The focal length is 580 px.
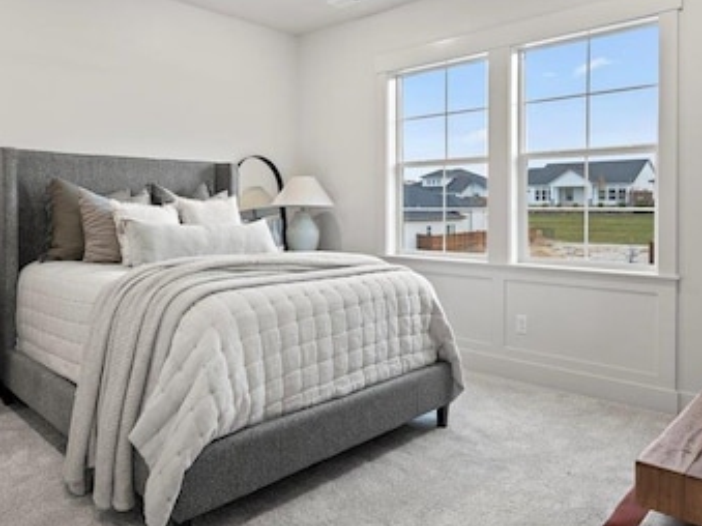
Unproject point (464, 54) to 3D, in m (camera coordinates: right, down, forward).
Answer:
(0.77, -1.45, 4.02)

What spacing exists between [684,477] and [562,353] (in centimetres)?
314

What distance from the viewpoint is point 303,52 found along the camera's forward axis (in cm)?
506

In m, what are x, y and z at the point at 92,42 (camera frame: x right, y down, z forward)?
(-1.74, -1.47, 3.62)

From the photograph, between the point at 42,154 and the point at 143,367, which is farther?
the point at 42,154

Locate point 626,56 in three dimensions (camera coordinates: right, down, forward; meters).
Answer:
(1.60, -1.22, 3.50)

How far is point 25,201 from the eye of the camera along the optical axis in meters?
3.23

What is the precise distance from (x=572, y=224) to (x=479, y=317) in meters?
0.87

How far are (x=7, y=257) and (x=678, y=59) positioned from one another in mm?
3804

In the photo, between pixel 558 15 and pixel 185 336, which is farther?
pixel 558 15

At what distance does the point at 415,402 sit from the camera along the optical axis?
2807mm

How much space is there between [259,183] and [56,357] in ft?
8.39

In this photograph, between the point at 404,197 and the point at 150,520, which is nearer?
the point at 150,520

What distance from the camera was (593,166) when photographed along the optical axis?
12.1ft

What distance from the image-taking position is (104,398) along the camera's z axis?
2099 millimetres

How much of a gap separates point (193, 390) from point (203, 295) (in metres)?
0.35

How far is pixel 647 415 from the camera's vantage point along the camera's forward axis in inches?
133

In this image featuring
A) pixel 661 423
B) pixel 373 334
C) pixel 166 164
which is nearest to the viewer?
pixel 373 334

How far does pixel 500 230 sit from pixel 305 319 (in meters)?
2.11

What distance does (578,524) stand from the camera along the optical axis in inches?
88.2

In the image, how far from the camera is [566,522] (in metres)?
2.25

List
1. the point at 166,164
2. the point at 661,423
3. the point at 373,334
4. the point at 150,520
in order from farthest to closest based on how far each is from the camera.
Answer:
the point at 166,164 → the point at 661,423 → the point at 373,334 → the point at 150,520

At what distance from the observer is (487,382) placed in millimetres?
3900
